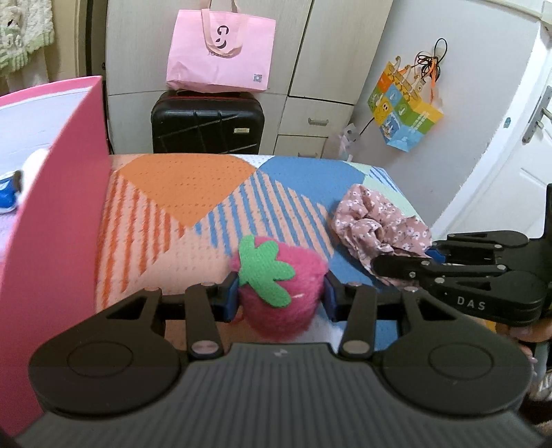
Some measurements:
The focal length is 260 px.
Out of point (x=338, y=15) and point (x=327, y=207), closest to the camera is point (x=327, y=207).
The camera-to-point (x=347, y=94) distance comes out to 1.01m.
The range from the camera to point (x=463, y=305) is 0.12m.
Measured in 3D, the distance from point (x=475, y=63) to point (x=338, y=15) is 0.52m.
